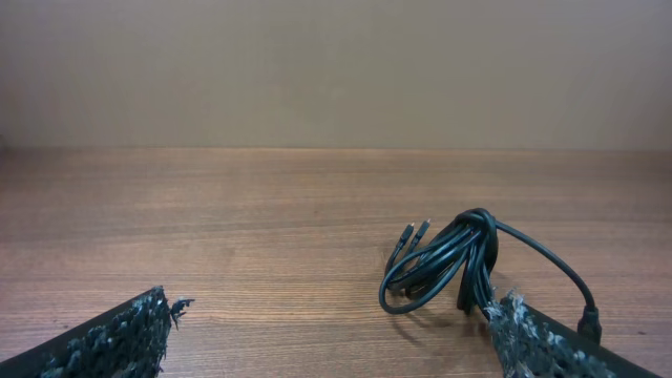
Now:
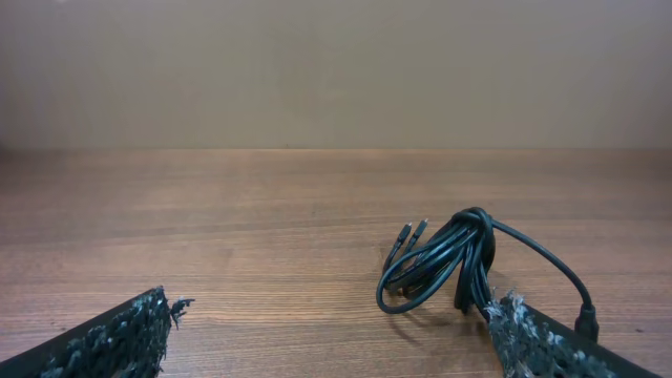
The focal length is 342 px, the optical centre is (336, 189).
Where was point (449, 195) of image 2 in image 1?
[452, 196]
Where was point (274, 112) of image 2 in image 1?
[276, 112]
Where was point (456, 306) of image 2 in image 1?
[458, 306]
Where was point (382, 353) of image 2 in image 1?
[385, 353]
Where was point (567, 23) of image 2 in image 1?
[571, 24]
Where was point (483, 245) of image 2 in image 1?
[486, 246]
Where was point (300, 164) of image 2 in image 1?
[302, 163]
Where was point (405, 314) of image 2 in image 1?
[408, 314]
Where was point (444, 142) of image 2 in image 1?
[446, 142]
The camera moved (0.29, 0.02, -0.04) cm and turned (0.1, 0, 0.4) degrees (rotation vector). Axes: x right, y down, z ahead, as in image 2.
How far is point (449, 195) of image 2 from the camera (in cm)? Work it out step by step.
Same point in image 1: (452, 196)
Lens distortion: small
Corrected for the turn = (452, 196) rotated by (-0.1, 0, -0.4) degrees = (452, 196)
Parallax in x = 452 − 449 = 3 px, too small to triangulate
Depth ≈ 48.7 cm
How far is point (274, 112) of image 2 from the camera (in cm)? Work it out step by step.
Same point in image 1: (276, 112)
Lens distortion: small
Corrected for the turn = (276, 112) rotated by (-0.1, 0, -0.4) degrees = (275, 113)
Parallax in x = 275 − 274 = 1 px, too small to triangulate
Depth ≈ 59.4 cm
